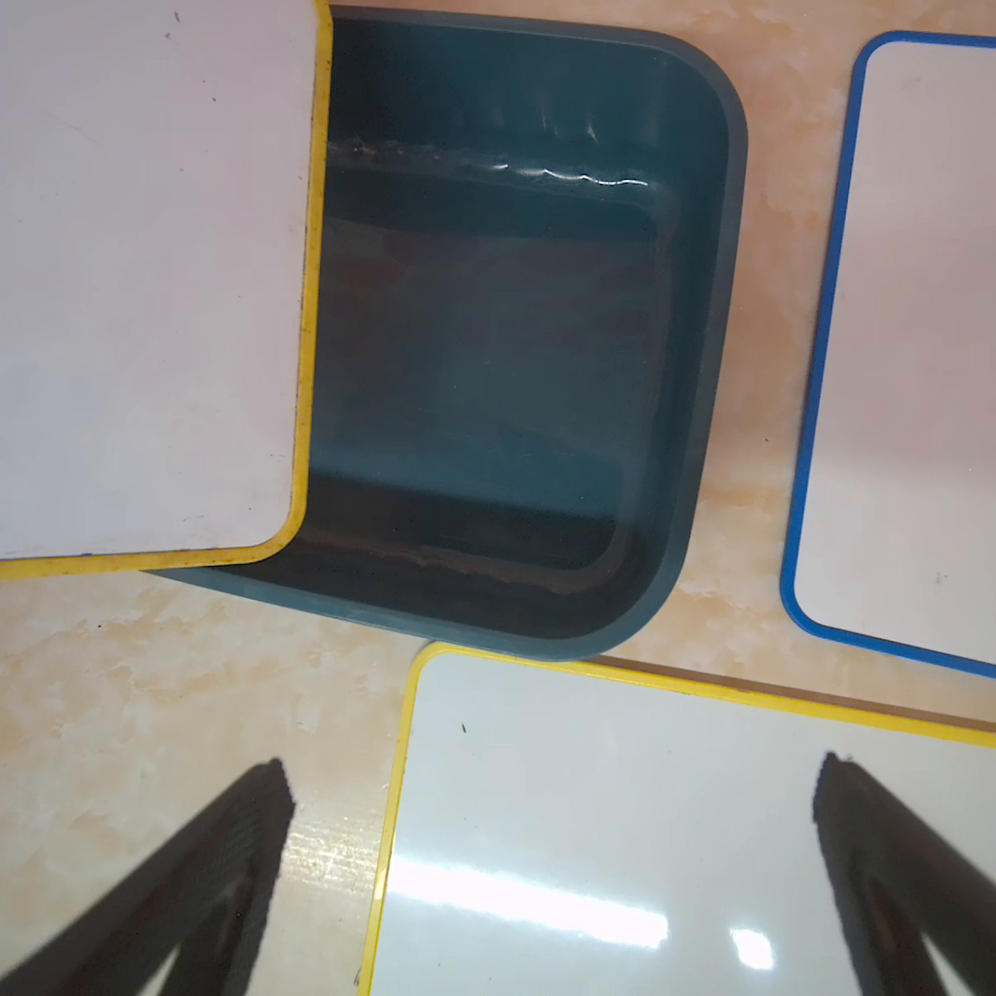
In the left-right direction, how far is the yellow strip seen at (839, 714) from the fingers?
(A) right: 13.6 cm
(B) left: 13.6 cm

A

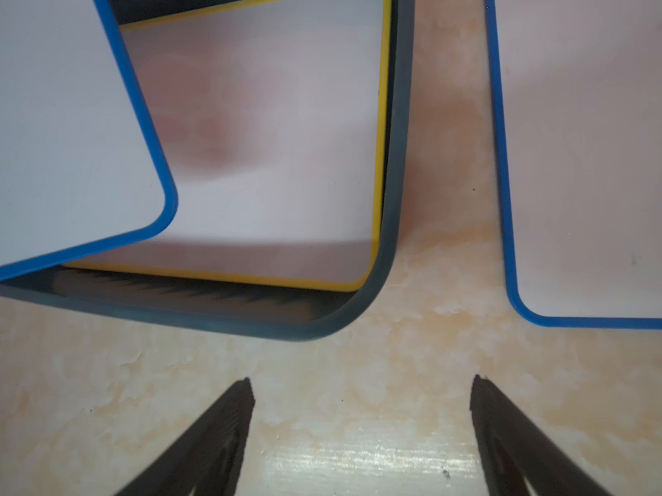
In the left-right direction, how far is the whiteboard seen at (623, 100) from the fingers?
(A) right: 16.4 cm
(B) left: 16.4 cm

A

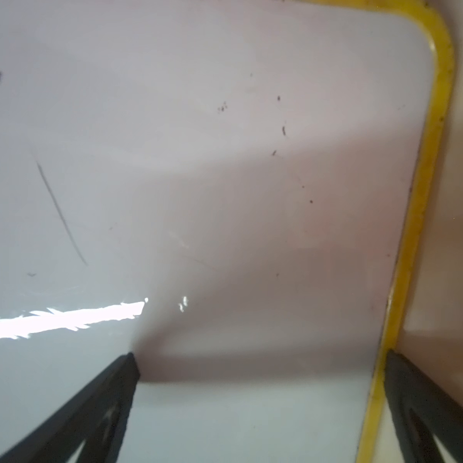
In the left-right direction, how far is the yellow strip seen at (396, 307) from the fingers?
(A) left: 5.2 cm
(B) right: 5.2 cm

B

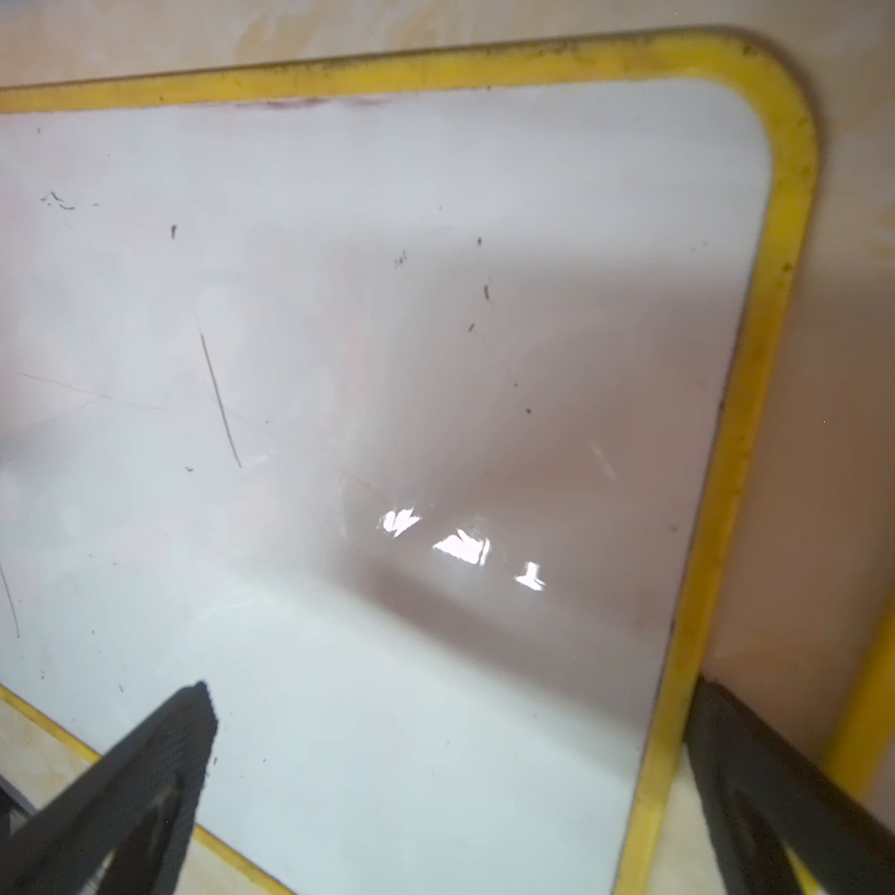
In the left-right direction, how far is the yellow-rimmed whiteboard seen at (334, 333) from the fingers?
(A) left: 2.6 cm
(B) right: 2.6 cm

A

